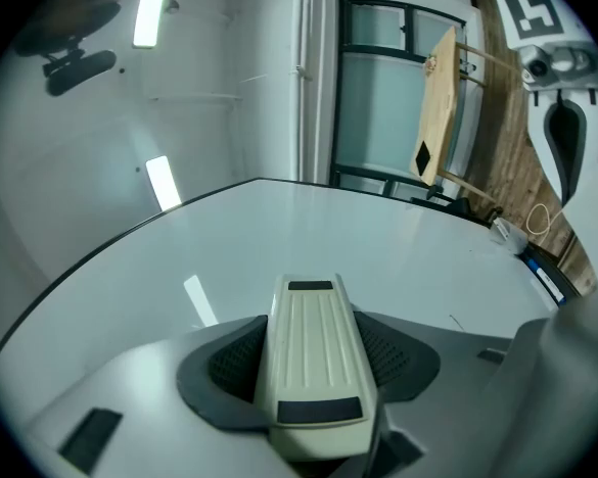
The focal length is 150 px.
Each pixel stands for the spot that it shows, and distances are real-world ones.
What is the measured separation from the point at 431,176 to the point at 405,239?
3.914 ft

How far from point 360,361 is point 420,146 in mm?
1799

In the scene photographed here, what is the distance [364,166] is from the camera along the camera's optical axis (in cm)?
181.1

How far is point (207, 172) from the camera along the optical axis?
1.600 m

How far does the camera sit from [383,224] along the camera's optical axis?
0.831 feet

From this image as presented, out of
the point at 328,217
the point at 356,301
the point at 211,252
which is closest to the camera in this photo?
the point at 356,301

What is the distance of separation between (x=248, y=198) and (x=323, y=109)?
1700mm

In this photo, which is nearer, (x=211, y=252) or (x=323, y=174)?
(x=211, y=252)

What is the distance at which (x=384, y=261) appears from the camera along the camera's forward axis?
170mm

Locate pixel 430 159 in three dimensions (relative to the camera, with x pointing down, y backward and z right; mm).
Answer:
(-647, -924, 1042)

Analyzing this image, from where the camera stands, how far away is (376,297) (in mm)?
127

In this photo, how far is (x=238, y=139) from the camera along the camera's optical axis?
168.4cm

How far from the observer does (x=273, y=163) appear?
5.410 ft

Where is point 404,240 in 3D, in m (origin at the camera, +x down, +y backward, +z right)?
(0.001, -0.212, 0.164)

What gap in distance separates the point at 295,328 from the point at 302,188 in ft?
1.320

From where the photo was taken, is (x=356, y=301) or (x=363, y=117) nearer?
(x=356, y=301)

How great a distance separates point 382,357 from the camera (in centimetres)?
5.8
